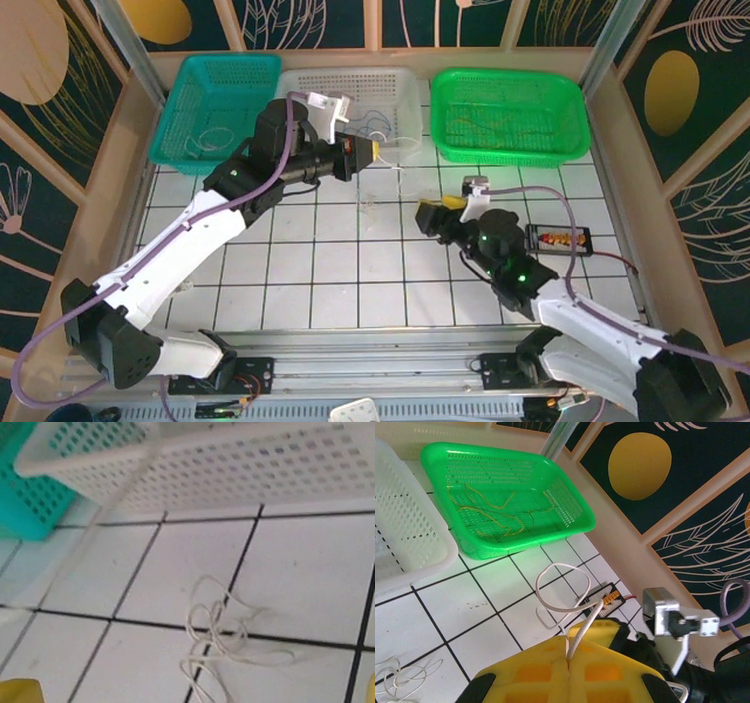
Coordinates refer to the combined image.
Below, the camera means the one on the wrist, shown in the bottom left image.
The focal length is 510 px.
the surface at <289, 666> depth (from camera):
0.304 metres
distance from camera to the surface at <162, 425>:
0.551 metres
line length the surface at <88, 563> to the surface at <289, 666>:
0.238 metres
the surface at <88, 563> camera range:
0.476 metres
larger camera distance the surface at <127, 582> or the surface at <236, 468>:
the surface at <127, 582>
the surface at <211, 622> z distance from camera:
0.353 metres
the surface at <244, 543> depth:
0.384 metres
